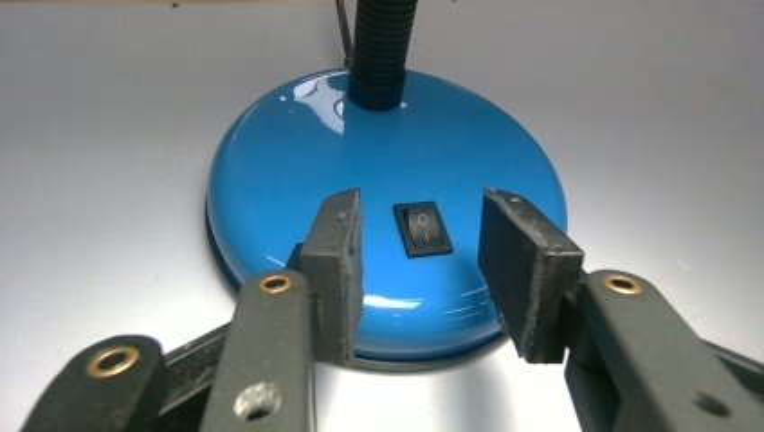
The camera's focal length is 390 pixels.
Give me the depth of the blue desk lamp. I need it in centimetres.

15.4 cm

